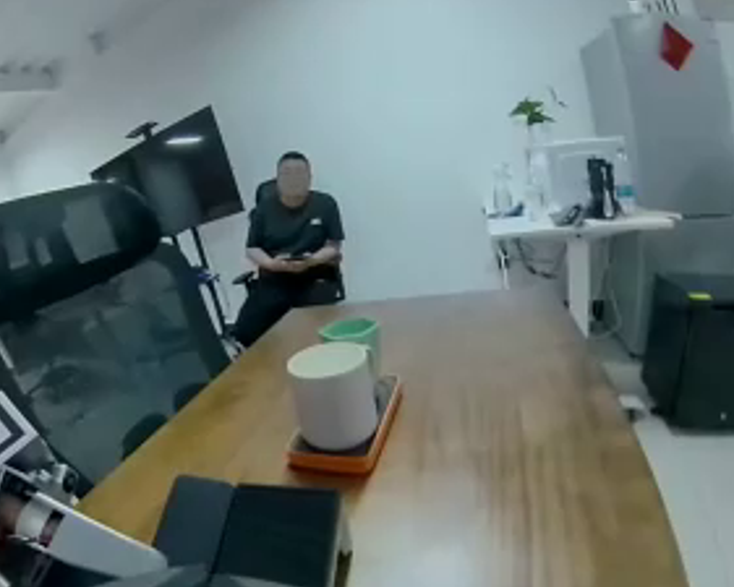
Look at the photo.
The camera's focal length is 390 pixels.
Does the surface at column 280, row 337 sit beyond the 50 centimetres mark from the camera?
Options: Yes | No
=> Yes
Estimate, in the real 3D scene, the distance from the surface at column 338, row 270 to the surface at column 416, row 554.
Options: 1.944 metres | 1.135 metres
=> 1.944 metres
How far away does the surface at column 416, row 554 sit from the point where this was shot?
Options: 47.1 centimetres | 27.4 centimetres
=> 27.4 centimetres
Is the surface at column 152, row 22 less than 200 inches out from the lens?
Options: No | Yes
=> Yes
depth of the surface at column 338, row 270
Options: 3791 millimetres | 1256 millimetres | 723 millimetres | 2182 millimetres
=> 2182 millimetres
